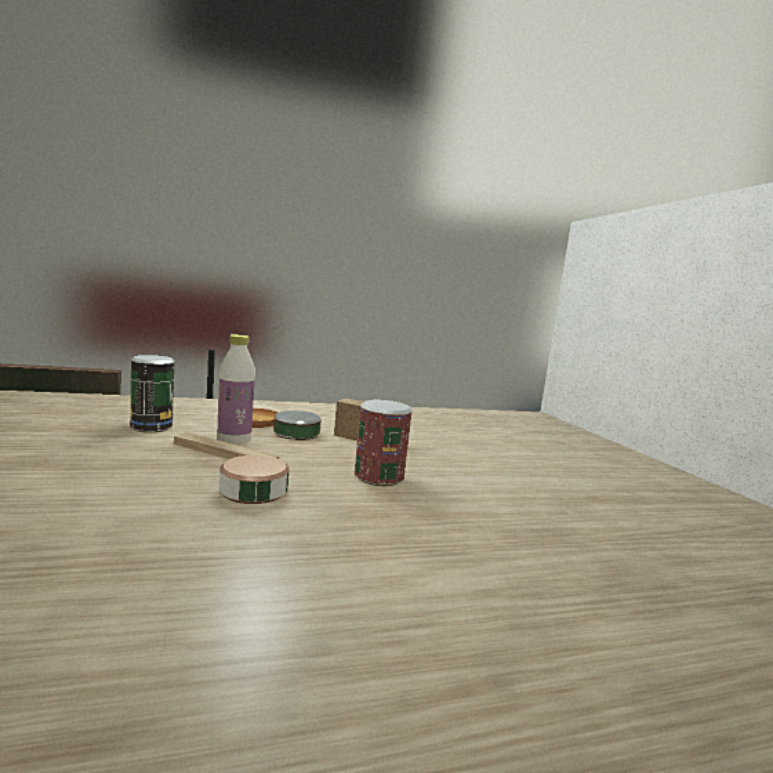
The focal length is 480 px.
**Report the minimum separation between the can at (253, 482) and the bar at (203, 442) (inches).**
around 1.4 inches

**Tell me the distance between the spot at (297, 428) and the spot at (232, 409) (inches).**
around 4.6 inches

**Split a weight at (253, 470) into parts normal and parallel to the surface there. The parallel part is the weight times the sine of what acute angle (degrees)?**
around 1 degree

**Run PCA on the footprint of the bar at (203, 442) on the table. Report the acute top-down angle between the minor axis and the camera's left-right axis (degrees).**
around 68 degrees

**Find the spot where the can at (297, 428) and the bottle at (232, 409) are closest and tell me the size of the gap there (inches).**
around 1.8 inches

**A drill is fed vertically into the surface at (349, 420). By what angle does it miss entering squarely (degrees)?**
around 90 degrees

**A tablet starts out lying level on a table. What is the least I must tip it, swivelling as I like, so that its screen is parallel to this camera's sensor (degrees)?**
around 80 degrees

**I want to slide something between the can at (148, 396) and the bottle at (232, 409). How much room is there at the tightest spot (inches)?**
around 3.4 inches

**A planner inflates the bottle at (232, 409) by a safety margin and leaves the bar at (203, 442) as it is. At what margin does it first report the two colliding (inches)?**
around 1.1 inches

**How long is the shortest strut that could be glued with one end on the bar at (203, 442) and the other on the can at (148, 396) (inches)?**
around 2.3 inches

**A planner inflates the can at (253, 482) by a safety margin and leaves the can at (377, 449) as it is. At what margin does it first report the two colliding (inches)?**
around 4.1 inches

